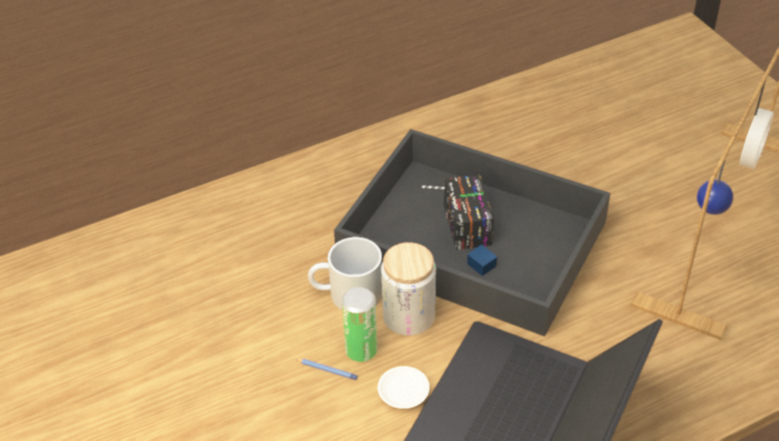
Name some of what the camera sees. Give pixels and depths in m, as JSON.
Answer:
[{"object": "mug", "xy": [352, 263], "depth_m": 2.001}, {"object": "ball", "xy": [716, 197], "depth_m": 1.799}]

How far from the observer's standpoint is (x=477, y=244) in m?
2.058

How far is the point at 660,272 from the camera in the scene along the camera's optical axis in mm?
2017

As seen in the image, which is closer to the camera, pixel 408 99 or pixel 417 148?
pixel 417 148

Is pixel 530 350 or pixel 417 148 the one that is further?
pixel 417 148

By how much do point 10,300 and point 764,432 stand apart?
70.62 inches

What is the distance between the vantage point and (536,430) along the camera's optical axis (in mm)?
1776

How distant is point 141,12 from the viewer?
13.341 ft

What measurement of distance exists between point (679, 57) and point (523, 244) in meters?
0.664

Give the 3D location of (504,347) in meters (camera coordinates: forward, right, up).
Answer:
(1.891, 0.190, -0.209)

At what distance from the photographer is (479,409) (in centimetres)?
180.6

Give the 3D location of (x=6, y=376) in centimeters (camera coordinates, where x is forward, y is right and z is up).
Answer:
(188.4, -62.7, -25.5)

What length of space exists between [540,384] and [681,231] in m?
0.451

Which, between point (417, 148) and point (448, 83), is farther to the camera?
point (448, 83)

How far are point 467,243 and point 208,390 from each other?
0.528m

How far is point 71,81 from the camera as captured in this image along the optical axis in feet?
12.458

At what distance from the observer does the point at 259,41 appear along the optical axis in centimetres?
393.1

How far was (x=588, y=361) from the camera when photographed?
6.118ft
